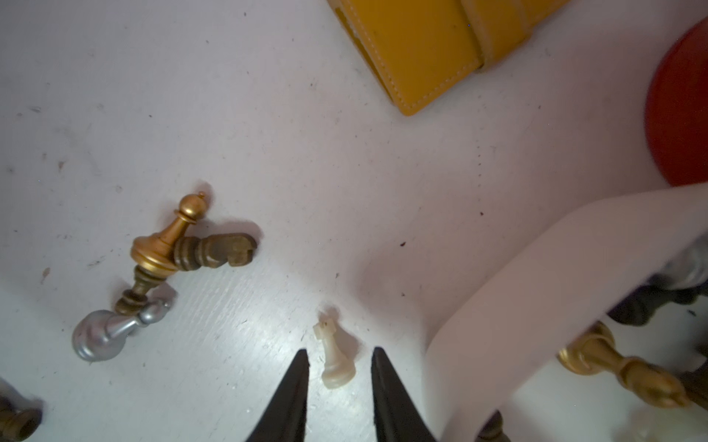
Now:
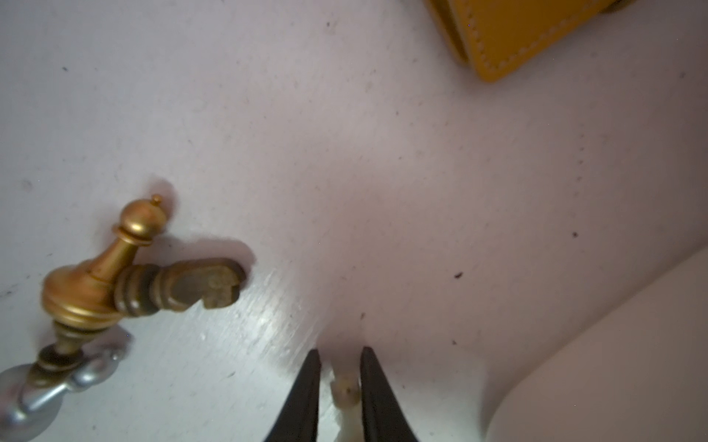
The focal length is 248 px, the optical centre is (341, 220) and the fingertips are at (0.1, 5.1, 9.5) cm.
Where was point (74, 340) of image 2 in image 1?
[146, 283]
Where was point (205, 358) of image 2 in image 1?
[227, 308]
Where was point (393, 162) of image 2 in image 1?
[354, 167]
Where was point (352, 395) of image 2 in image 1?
[328, 327]
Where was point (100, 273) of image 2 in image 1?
[165, 239]
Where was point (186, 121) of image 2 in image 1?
[222, 145]
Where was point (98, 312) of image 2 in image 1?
[165, 263]
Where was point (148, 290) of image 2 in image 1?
[194, 251]
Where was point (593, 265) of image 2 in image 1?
[496, 234]
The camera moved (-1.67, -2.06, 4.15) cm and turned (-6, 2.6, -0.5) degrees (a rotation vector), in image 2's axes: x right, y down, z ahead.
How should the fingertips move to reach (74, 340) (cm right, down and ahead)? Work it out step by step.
Same point in image 1: (146, 283)
Lens distortion: small
With the camera's turn undone = (146, 283) rotated by (6, -2.6, 0.5) degrees = (131, 256)
Parallax in y = 256 - 340 = -84 px
Pixels from centre = 256 - 220 = 36 px
Depth = (focal length × move down - pixels from centre × move ahead) / parallax = (248 × (-2.06) - 36 × 4.15) / (-84) = (-510.88 - 149.4) / (-84) = -660.28 / (-84) = 7.9 cm
Right of the camera ≈ -8.5 cm
Down from the camera ≈ 3.6 cm
Offset = (right, down, depth) - fingertips = (-8.5, 3.6, 7.9) - (0.1, 5.1, 9.5) = (-8.6, -1.5, -1.6) cm
Between the fingers? no
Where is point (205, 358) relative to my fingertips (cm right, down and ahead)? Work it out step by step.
Same point in image 1: (227, 308)
Lens distortion: small
With the camera's turn undone = (227, 308) rotated by (6, -2.6, 0.5) degrees = (216, 280)
Parallax in y = 280 - 358 = -78 px
Pixels from centre = 280 - 220 = 60 px
Depth = (focal length × move down - pixels from centre × move ahead) / parallax = (248 × (-2.06) - 60 × 4.15) / (-78) = (-510.88 - 249) / (-78) = -759.88 / (-78) = 9.7 cm
Right of the camera ≈ -5.3 cm
Down from the camera ≈ 5.1 cm
Offset = (right, down, depth) - fingertips = (-5.3, 5.1, 9.7) - (0.1, 5.1, 9.5) = (-5.4, 0.0, 0.2) cm
Between the fingers? no
